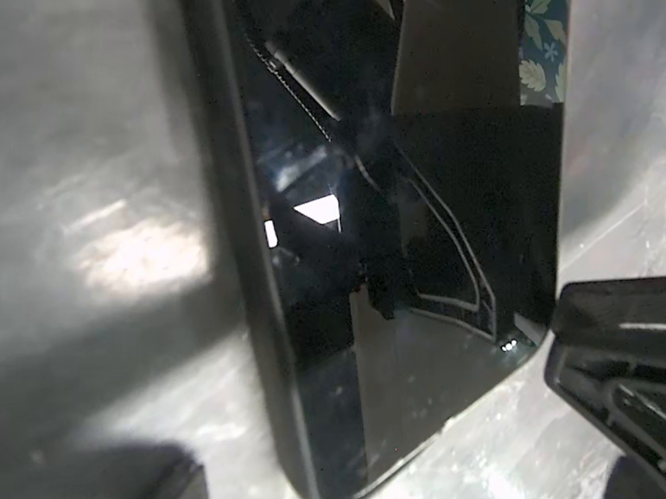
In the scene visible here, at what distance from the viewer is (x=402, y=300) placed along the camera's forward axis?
116mm

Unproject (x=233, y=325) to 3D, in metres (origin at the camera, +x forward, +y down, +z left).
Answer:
(0.100, 0.011, 0.015)

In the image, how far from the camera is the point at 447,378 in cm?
13.6

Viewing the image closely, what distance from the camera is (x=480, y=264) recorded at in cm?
11.7

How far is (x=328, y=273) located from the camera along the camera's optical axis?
0.337ft

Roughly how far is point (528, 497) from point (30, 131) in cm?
21.1

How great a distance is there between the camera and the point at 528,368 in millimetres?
185

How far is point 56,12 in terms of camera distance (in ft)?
0.219

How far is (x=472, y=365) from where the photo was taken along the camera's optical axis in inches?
5.53

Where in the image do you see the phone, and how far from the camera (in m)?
(401,222), 0.108 m

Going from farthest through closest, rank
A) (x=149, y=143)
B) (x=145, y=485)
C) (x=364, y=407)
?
1. (x=364, y=407)
2. (x=145, y=485)
3. (x=149, y=143)

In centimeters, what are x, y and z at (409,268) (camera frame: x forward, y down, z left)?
(11.3, 0.3, -1.5)

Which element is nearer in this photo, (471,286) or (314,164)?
(314,164)

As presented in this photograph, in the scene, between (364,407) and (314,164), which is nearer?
(314,164)

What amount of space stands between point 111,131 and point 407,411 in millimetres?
84

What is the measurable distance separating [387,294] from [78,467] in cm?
5.4

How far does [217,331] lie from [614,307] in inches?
3.50

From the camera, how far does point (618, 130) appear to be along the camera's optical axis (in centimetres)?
17.5
